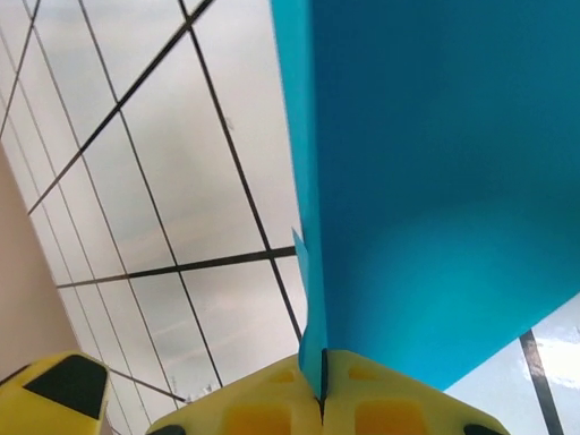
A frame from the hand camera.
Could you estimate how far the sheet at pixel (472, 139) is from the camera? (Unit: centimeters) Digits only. 8.8
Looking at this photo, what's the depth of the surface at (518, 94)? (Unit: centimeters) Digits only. 8.1
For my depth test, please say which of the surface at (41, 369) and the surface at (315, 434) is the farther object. surface at (41, 369)
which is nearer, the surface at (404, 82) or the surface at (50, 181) surface at (404, 82)
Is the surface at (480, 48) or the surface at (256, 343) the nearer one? surface at (480, 48)
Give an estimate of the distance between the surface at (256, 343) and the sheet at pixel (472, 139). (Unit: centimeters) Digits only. 16.4
